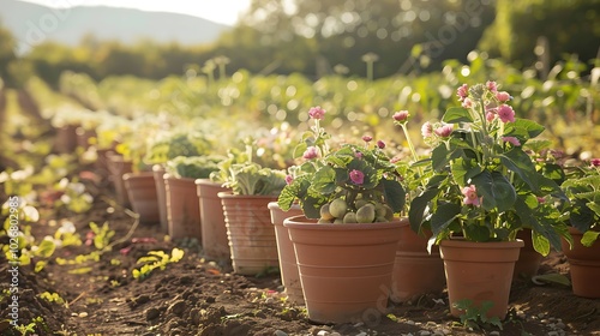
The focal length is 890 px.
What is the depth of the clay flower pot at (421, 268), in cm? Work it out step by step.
Edge pixels: (408, 225), (408, 301)
Physical size: about 35.2 cm
Size in pixels = 301 - 225 = 76 px
Distance from the camera = focal length * physical size / size in pixels = 890 * 35.2 / 76 = 412.2 cm
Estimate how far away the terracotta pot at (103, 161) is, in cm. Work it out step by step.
Edge pixels: (103, 148), (103, 170)
Physical size: about 24.7 cm
Size in pixels = 170 - 148 = 22 px
Distance from the camera = focal length * physical size / size in pixels = 890 * 24.7 / 22 = 999.2 cm
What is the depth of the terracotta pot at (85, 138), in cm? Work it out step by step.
Edge pixels: (85, 129), (85, 150)
Physical size: about 28.0 cm
Size in pixels = 150 - 129 = 21 px
Distance from the camera = focal length * physical size / size in pixels = 890 * 28.0 / 21 = 1186.7 cm
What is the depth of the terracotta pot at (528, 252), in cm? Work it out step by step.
Edge pixels: (530, 229), (526, 278)
Physical size: about 23.9 cm
Size in pixels = sqrt((530 - 526)^2 + (278 - 229)^2) = 49 px
Distance from the camera = focal length * physical size / size in pixels = 890 * 23.9 / 49 = 434.1 cm
